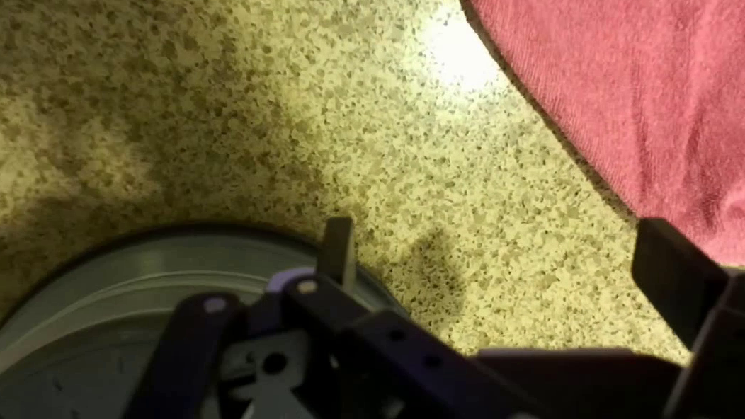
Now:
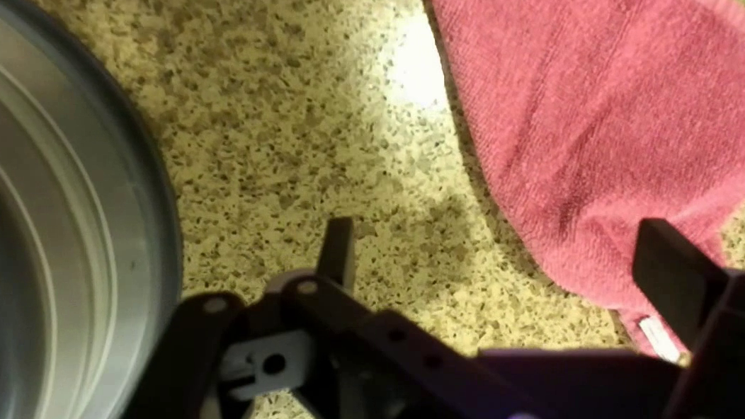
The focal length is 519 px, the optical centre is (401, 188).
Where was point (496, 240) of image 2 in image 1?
hidden
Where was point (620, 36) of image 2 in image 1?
[688, 49]
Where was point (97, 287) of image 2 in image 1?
hidden
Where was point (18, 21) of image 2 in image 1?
[273, 247]
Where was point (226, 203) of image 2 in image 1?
[443, 304]
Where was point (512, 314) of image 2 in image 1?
hidden
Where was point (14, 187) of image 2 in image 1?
hidden
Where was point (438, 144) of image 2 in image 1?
[576, 194]
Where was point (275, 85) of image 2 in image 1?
[443, 206]
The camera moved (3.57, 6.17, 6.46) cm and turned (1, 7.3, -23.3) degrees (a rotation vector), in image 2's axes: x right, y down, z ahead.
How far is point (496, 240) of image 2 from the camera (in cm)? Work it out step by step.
Match in image 1: hidden, so can't triangulate
Depth by eye: about 26.2 cm
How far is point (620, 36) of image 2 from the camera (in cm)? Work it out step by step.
Match in image 1: (688, 49)
Lens distortion: small
Without the rotation = (688, 49) rotated by (-1, -7.3, 23.3) degrees = (635, 171)
Parallax in y = 171 - 36 = 135 px
Pixels from centre = 171 - 188 = -17 px
Depth = (focal length * move down - pixels from centre * move ahead) / parallax = (519 * 6.17 - (-17) * 6.46) / 135 = (3202.23 - (-109.82)) / 135 = 3312.05 / 135 = 24.5 cm
